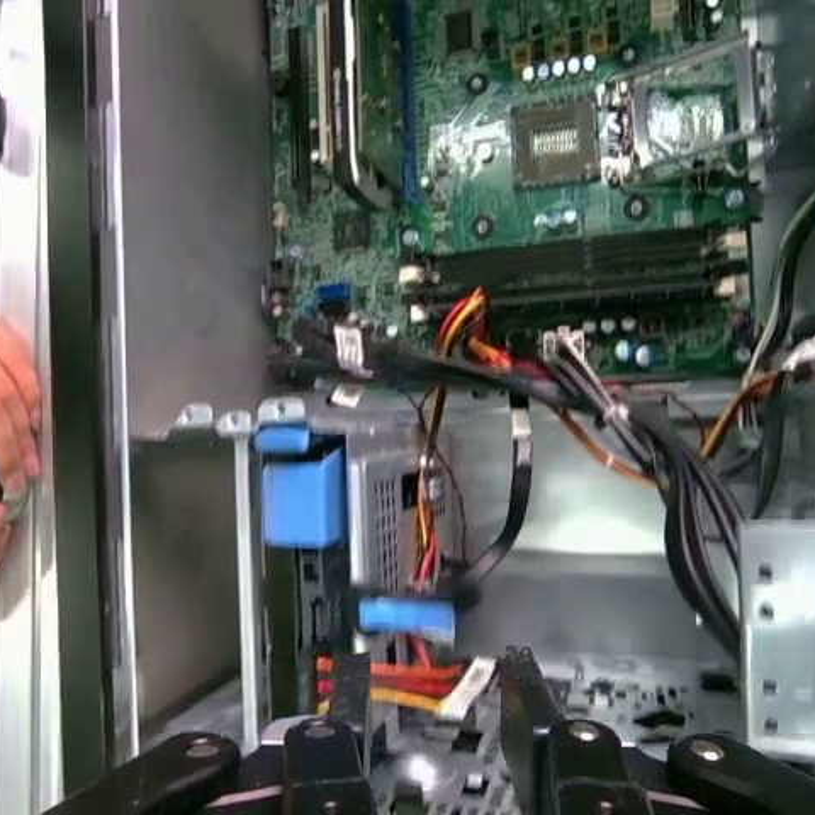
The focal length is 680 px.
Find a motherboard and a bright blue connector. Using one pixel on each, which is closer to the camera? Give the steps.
Motherboard: pixel (567, 170), depth ≈ 33.0 cm
Bright blue connector: pixel (406, 615), depth ≈ 17.4 cm
Comparison: 17.4 < 33.0
Closer: bright blue connector
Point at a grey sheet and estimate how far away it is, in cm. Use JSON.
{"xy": [629, 693], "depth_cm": 31.5}
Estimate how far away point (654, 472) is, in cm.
25.3
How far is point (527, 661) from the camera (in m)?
0.150
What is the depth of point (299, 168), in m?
0.372
